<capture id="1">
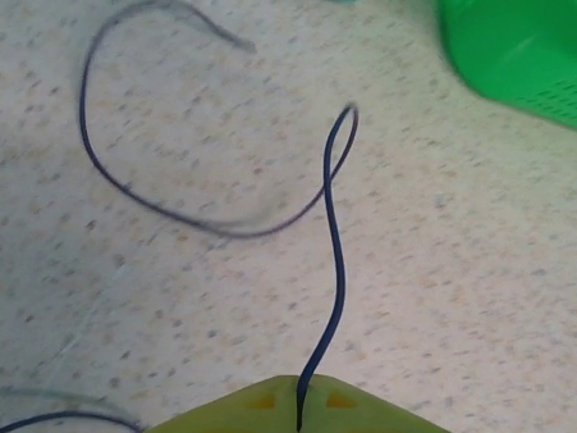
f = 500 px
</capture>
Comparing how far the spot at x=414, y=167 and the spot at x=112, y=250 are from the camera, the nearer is the spot at x=112, y=250.
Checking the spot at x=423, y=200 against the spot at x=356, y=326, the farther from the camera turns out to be the spot at x=423, y=200.
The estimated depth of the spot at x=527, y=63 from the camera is twenty-four centimetres.
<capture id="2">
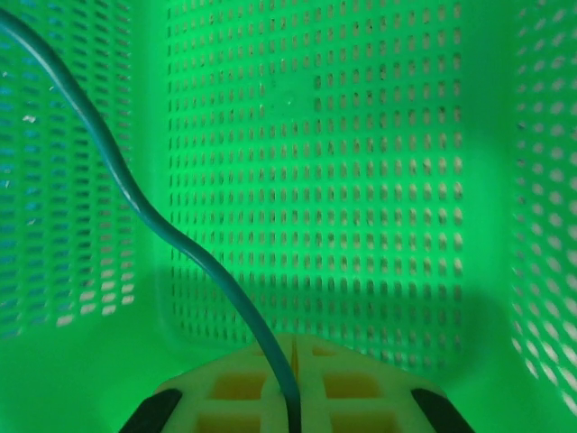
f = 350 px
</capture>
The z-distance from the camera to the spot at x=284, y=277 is twenty centimetres.
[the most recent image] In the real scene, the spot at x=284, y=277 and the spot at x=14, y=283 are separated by thirteen centimetres, point to point.
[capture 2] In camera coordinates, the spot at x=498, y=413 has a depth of fourteen centimetres.
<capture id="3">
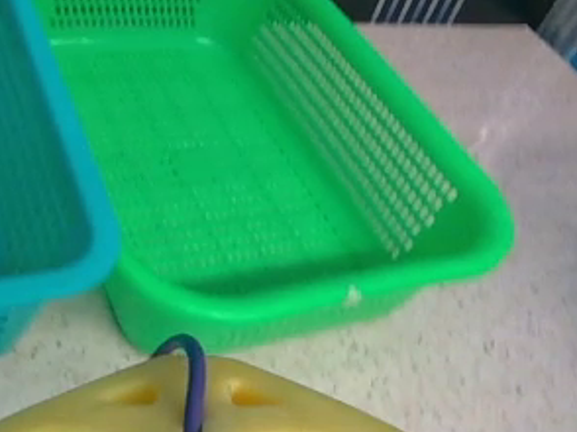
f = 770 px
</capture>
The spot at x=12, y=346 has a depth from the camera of forty centimetres.
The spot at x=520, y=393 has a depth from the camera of fifty-three centimetres.
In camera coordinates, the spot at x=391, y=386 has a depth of forty-nine centimetres.
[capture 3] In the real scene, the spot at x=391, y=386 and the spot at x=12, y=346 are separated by twenty-three centimetres, point to point.
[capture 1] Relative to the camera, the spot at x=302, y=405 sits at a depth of eight centimetres.
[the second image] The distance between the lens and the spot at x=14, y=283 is seventeen centimetres.
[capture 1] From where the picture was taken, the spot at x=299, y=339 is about nineteen centimetres away.
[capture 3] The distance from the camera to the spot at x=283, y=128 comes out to sixty-two centimetres.
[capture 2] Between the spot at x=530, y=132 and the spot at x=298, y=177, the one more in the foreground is the spot at x=530, y=132.
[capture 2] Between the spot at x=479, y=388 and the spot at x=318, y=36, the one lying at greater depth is the spot at x=318, y=36.
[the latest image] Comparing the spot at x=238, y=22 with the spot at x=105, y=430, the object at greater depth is the spot at x=238, y=22.
